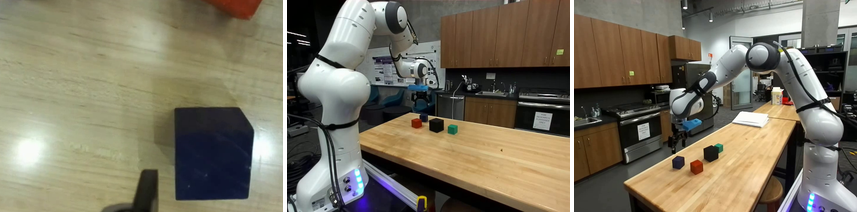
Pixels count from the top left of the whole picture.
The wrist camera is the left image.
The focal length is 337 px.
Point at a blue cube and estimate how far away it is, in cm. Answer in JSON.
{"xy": [213, 158], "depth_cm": 22.0}
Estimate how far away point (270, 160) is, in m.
0.278
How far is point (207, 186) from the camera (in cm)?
22.7
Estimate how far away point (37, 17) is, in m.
0.228
